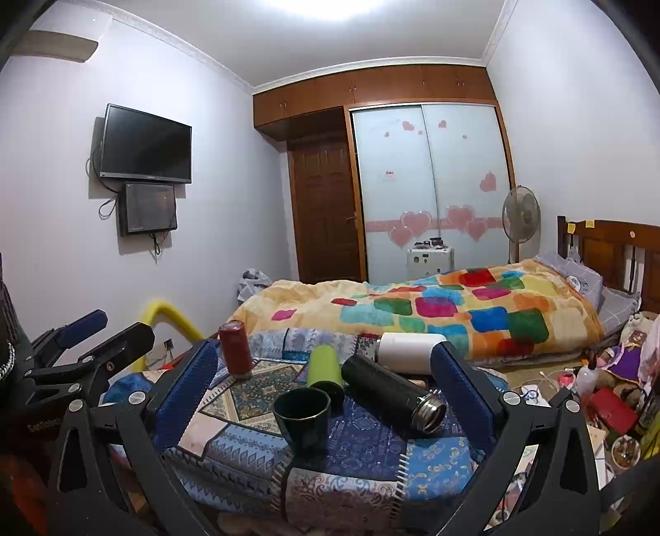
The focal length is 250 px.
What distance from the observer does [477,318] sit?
0.760 meters

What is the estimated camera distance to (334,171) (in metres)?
2.855

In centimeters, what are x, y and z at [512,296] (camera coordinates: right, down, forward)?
(74.7, 9.1, 80.2)

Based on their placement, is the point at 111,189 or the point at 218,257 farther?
the point at 218,257

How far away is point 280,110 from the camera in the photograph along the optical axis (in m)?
2.260

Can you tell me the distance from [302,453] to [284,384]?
8.50 inches

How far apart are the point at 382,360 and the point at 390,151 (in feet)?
7.027

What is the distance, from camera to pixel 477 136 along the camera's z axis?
5.851 feet

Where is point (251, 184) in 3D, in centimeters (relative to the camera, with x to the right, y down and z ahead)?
(-71.0, -89.1, 238.1)

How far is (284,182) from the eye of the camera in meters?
3.048

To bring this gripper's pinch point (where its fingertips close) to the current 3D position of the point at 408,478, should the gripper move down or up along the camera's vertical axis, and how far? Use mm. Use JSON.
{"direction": "down", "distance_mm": 212}

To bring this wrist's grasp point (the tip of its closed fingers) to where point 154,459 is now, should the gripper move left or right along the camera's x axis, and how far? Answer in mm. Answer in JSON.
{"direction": "left", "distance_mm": 45}

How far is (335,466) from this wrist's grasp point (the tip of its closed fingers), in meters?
0.249

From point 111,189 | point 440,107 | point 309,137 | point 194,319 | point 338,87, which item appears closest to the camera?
point 111,189

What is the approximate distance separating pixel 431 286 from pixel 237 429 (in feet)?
3.175

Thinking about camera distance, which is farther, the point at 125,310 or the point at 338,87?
the point at 338,87

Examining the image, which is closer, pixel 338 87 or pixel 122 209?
pixel 122 209

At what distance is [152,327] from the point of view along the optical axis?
1242mm

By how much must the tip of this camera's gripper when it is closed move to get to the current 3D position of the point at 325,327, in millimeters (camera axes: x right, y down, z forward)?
(8, 133, 665)

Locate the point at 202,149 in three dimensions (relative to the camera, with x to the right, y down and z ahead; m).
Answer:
(-0.938, -0.969, 1.666)

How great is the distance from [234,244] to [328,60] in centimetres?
204.1

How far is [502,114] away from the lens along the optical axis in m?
1.604

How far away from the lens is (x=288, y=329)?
0.813m

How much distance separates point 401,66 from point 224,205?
218.5 cm

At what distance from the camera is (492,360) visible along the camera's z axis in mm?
643

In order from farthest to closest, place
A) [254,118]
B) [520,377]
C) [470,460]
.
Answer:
[254,118] > [520,377] > [470,460]

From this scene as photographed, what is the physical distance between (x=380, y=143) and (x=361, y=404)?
2.277m
